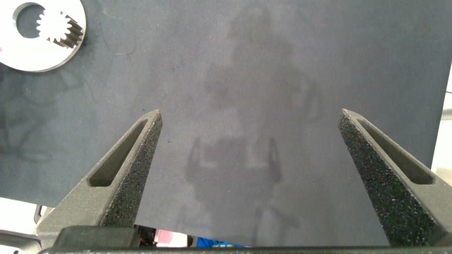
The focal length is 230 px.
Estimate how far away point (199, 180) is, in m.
0.321
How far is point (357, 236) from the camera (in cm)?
32.5
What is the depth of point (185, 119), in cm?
32.3
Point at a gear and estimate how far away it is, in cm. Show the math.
Location: (60, 29)
Edge pixels: (53, 42), (66, 15)
Span in pixels = √((66 - 53)² + (42 - 15)²) = 30 px
True span ≈ 3.8 cm
Distance = focal length · true span / span in pixels = 230 · 3.8 / 30 = 29.1 cm
